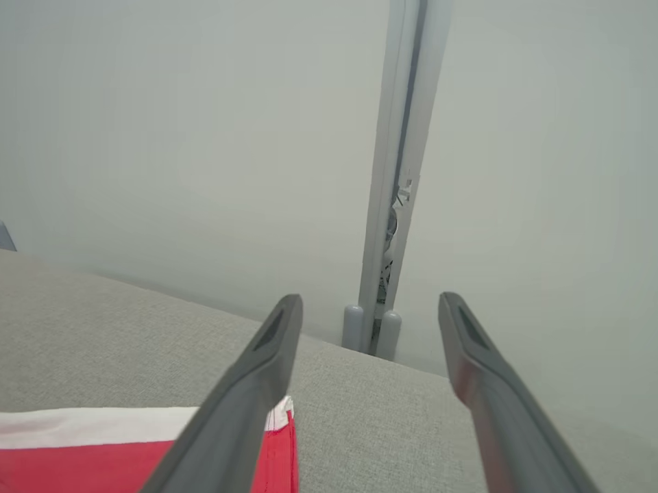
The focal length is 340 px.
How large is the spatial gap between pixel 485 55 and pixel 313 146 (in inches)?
8.98

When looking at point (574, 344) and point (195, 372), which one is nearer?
point (195, 372)

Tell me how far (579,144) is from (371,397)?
355 mm

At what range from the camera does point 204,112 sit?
513 millimetres

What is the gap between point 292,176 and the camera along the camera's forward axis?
49.6cm

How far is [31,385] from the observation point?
315mm

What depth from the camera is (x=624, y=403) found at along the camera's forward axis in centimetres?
43.7

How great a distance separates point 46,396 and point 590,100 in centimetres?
59.5

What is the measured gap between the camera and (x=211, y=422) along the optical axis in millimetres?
66

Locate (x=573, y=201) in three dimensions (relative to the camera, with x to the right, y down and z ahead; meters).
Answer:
(0.288, -0.054, 0.372)

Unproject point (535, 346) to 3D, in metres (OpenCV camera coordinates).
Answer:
(0.300, 0.145, 0.451)

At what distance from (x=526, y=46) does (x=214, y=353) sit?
1.506 ft

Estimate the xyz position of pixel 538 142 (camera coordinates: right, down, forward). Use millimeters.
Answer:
(236, -118, 365)

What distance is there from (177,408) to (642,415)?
0.63 meters

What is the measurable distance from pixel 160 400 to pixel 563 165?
1.573 ft

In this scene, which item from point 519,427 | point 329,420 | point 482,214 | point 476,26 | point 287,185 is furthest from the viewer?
point 287,185

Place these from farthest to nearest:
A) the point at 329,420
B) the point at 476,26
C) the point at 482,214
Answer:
the point at 482,214 → the point at 476,26 → the point at 329,420

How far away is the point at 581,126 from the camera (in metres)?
0.34

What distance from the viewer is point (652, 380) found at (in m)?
0.41

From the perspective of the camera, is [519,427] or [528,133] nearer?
[519,427]

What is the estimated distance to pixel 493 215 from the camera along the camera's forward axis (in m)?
0.41

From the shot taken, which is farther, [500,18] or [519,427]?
[500,18]

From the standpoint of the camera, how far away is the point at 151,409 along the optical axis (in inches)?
11.29
